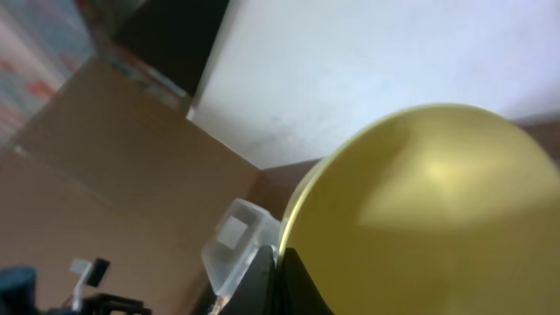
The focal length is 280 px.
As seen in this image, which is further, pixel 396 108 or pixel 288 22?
pixel 396 108

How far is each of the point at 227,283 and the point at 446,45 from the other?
0.509 meters

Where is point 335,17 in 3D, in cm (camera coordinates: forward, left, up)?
(36.8, -7.6, 18.2)

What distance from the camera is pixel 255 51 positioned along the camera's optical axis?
1.729 ft

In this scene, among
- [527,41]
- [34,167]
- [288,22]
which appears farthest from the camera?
[34,167]

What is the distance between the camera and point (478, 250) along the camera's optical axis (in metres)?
0.125

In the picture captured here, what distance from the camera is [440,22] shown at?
30.3 cm

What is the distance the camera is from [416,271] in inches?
5.09

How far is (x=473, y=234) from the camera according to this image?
0.412ft

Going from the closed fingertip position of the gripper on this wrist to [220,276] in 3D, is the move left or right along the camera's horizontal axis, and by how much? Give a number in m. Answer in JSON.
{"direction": "left", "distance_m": 0.130}

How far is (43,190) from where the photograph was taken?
0.908m

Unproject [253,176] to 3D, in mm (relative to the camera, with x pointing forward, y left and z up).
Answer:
(1194, 101, -82)

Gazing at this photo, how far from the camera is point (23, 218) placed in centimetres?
88.0

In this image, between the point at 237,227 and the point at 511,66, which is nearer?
the point at 511,66

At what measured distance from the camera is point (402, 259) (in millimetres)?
130

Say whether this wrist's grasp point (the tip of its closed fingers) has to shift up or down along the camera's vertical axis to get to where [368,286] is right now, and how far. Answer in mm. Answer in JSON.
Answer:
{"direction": "down", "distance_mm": 24}

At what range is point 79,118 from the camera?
38.19 inches

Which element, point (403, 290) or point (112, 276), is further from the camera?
point (112, 276)

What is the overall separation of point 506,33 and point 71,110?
1.159m

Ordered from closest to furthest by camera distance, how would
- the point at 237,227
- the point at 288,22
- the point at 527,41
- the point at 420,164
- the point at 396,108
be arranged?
the point at 420,164 < the point at 527,41 < the point at 288,22 < the point at 396,108 < the point at 237,227

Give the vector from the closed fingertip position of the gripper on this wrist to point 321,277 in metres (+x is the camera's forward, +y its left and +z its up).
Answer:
(0.027, -0.019, -0.017)

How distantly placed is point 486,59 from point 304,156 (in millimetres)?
557

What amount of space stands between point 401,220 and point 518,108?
33.4 cm

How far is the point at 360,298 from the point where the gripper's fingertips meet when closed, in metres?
0.057

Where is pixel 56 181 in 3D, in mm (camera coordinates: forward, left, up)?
(923, 726, -82)

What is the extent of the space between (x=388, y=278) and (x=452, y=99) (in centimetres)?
34.4

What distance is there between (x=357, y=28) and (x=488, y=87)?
174mm
